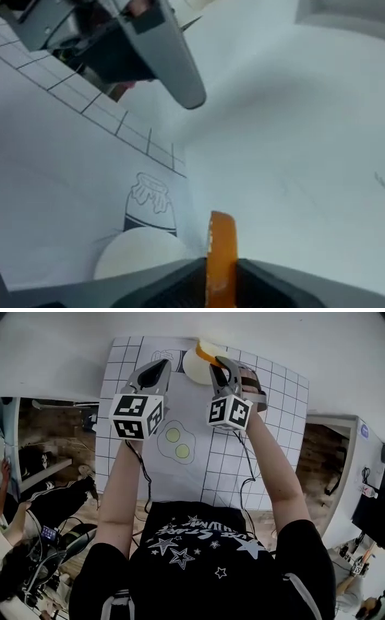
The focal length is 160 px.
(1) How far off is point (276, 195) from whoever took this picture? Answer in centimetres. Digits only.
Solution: 21.7
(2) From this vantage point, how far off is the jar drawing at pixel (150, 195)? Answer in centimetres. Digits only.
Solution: 26.4
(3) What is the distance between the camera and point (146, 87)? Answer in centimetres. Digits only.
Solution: 58.3
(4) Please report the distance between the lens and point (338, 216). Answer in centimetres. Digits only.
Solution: 13.9
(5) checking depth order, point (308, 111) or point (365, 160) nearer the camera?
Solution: point (365, 160)
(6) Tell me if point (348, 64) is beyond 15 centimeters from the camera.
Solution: yes
